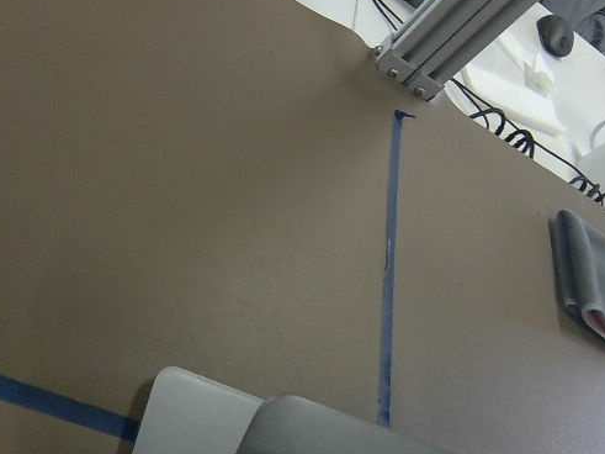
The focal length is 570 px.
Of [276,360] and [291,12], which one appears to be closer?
[276,360]

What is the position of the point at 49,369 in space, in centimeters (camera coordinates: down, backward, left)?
(6.7, -26.5, 11.9)

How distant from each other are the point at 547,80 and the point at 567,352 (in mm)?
657

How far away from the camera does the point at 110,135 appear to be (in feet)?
1.135

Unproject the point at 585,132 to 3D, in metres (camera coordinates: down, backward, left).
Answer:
(-0.165, -1.025, -0.497)

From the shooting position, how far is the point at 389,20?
30.73 inches

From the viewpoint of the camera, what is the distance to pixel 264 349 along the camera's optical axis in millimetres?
336

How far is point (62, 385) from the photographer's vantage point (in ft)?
0.868

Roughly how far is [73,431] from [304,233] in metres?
0.197

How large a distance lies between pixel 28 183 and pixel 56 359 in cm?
9.7

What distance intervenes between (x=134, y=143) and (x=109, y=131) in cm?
1.7

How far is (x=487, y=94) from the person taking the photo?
34.52 inches

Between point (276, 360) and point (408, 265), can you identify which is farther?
point (408, 265)

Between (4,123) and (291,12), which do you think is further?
(291,12)

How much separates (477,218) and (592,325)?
14.2cm

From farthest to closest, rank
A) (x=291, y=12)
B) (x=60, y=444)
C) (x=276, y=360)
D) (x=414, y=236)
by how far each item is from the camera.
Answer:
(x=291, y=12)
(x=414, y=236)
(x=276, y=360)
(x=60, y=444)

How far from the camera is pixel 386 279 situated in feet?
1.385

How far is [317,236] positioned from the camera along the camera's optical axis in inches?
15.86

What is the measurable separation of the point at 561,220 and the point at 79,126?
1.558ft

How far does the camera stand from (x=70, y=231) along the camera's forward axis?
30.3cm

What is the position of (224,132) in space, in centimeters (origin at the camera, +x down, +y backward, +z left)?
(-6.6, -40.0, 5.4)

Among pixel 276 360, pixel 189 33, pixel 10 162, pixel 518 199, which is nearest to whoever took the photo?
pixel 10 162

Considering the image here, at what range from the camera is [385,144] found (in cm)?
49.9
